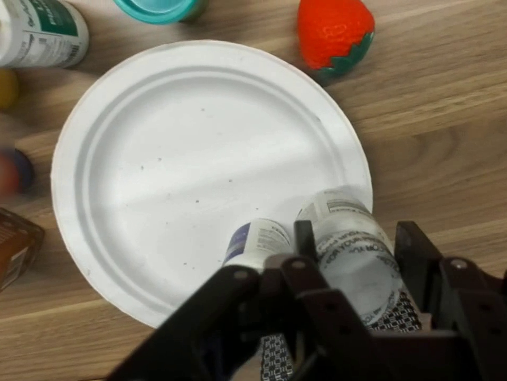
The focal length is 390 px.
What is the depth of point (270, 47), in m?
0.254
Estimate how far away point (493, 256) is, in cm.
29.9
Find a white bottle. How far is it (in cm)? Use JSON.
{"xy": [6, 33], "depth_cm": 18.2}
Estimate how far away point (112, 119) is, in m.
0.257
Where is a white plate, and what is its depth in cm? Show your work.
Position in the image: (207, 138)
Edge pixels: (62, 236), (325, 92)
Size in the image = sqrt((325 - 62)**2 + (236 - 92)**2) = 300 px
Actual size ~ 20.7 cm
Distance = focal length * actual size / size in the image = 390 * 20.7 / 300 = 26.9 cm
